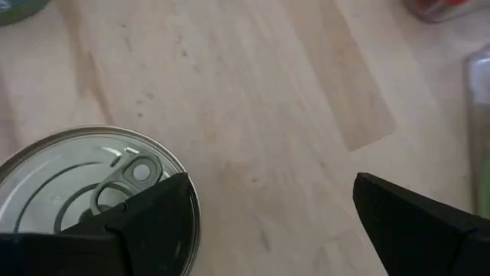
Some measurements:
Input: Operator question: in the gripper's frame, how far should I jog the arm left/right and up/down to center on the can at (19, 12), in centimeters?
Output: left by 13.9, up by 7.4
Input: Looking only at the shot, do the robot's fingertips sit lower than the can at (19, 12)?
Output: yes
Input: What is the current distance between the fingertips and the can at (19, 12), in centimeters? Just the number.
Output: 16.8
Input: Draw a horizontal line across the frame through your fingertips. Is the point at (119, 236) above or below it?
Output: below
